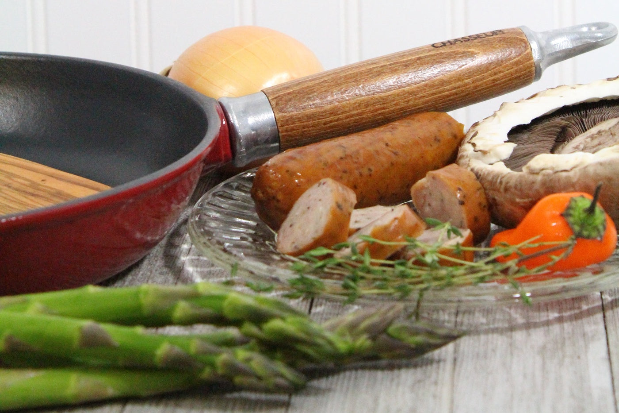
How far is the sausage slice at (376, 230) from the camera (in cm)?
80.8
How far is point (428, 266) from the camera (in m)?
0.781
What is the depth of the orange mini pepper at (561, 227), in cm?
80.2
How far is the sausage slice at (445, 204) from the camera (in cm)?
83.2
